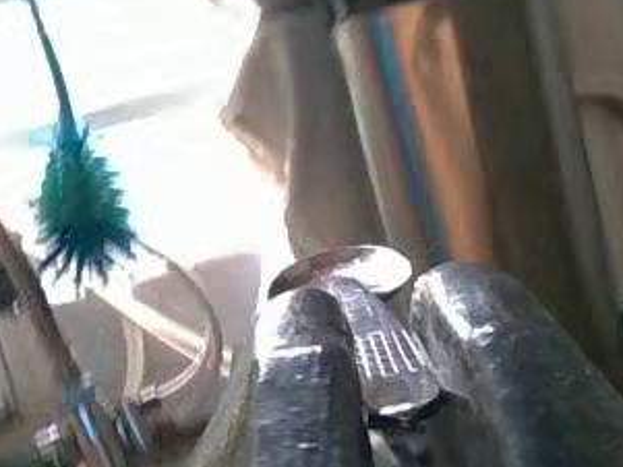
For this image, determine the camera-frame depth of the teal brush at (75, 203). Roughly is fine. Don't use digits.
four hundred fifty millimetres
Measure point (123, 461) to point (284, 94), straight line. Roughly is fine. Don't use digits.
two hundred thirty-three millimetres
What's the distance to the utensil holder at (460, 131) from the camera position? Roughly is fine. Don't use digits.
four hundred six millimetres
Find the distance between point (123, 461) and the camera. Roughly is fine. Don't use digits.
four hundred fifteen millimetres
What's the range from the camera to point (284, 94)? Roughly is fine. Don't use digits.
five hundred two millimetres
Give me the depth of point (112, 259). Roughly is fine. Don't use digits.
four hundred fifty-one millimetres
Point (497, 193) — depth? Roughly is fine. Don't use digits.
four hundred five millimetres
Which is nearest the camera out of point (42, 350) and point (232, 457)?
point (232, 457)
